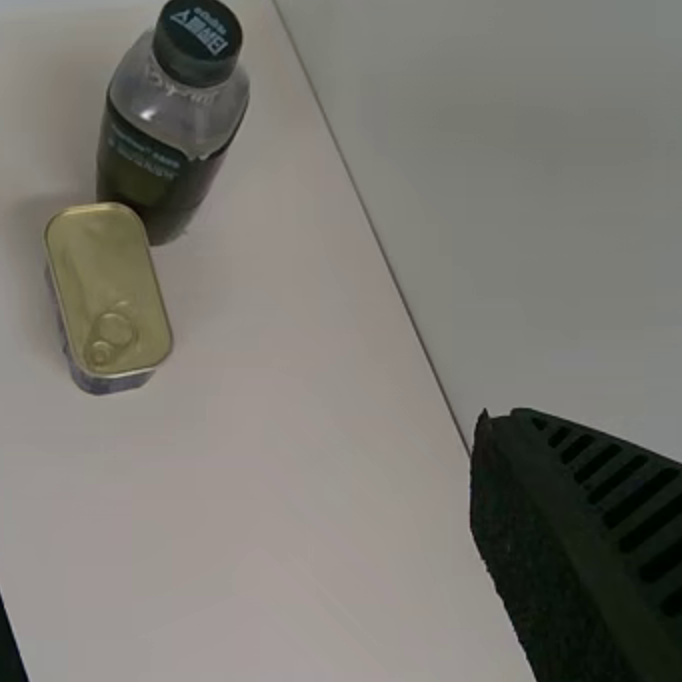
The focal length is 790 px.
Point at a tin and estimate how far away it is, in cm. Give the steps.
Pixel: (107, 295)
Endpoints: (56, 307), (158, 286)
Size in the image = sqrt((158 - 56)^2 + (307 - 286)^2) = 104 px
Physical size ≈ 5.6 cm
Distance = focal length * physical size / size in the image = 790 * 5.6 / 104 = 42.5 cm
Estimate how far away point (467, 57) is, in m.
0.43
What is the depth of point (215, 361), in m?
0.49
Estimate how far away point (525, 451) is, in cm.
10.0
